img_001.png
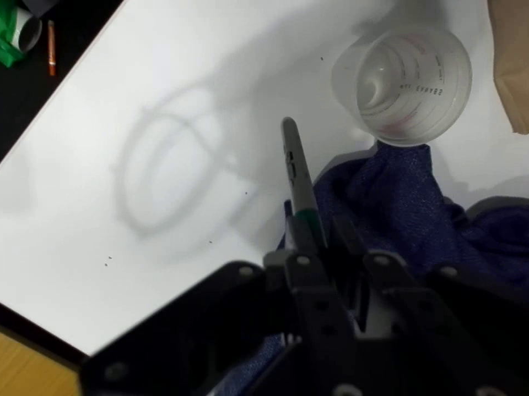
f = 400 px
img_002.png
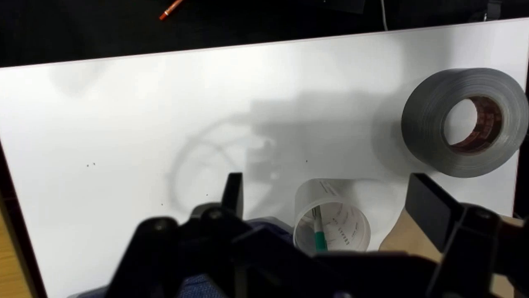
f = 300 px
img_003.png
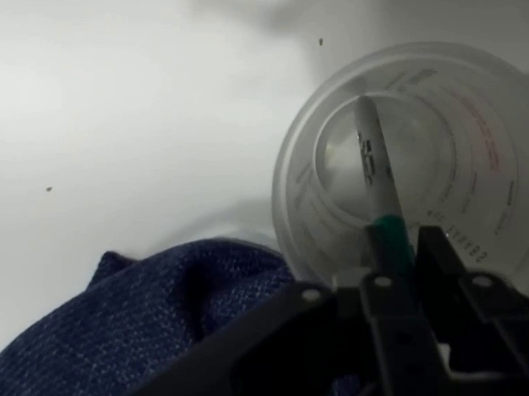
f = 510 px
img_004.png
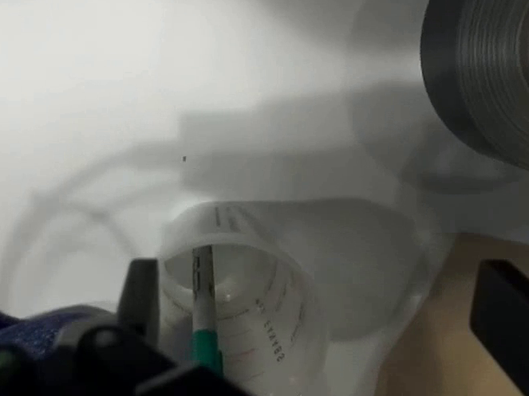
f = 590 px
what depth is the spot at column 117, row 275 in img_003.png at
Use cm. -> 23.9
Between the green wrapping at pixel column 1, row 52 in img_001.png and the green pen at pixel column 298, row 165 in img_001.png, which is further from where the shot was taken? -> green wrapping
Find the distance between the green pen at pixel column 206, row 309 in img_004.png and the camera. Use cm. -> 29.5
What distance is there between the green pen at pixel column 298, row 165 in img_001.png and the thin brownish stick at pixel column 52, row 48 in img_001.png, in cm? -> 103.3
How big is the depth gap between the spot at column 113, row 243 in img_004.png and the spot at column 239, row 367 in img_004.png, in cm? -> 5.2
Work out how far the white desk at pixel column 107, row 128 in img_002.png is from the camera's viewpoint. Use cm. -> 43.7
